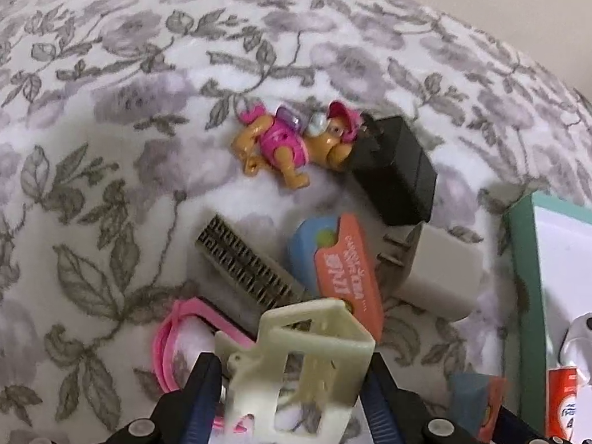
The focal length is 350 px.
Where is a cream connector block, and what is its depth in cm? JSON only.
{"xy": [337, 347], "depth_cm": 10.7}
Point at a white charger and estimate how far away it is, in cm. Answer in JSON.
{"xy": [432, 270], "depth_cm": 16.7}
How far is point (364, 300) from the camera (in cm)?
16.3
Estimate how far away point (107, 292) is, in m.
0.170
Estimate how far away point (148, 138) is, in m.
0.202
